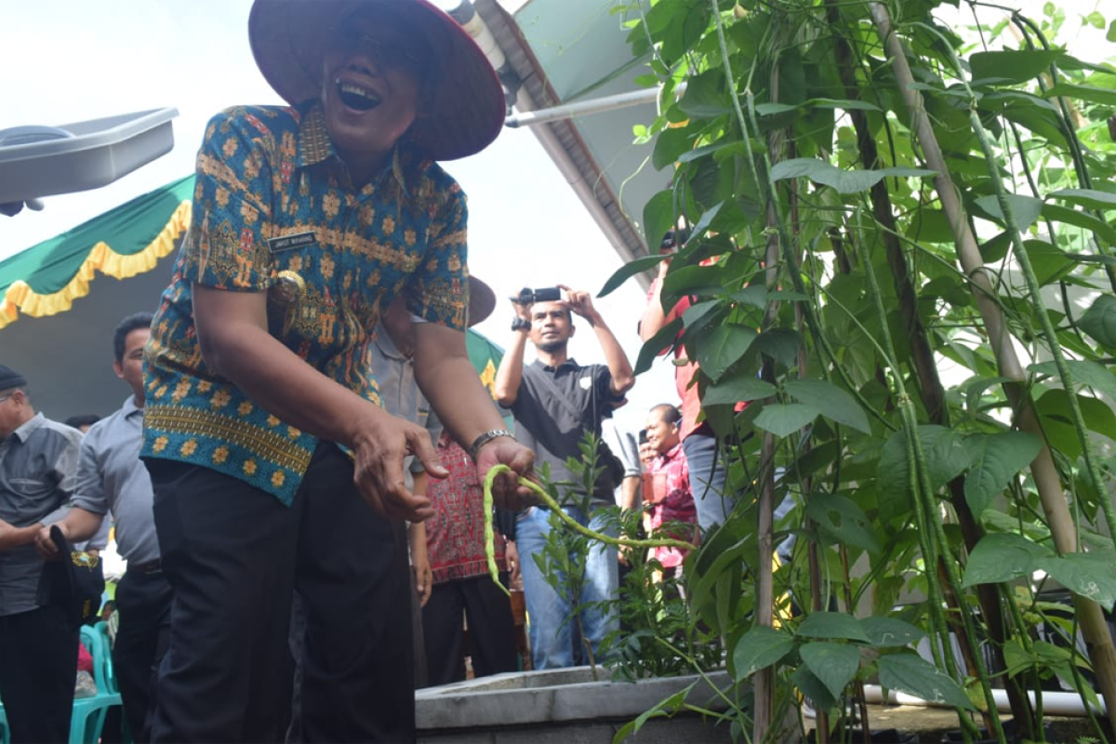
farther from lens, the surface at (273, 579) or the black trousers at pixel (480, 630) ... The black trousers at pixel (480, 630).
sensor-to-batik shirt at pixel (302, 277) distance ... 2.43 meters.
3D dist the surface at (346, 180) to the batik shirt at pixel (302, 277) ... 0.19 meters.
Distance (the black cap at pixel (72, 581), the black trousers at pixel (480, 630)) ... 1.22 meters.
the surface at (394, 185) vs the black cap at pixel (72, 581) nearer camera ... The surface at (394, 185).
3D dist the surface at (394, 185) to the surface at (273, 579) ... 0.70 meters.
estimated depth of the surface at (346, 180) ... 2.51 meters.
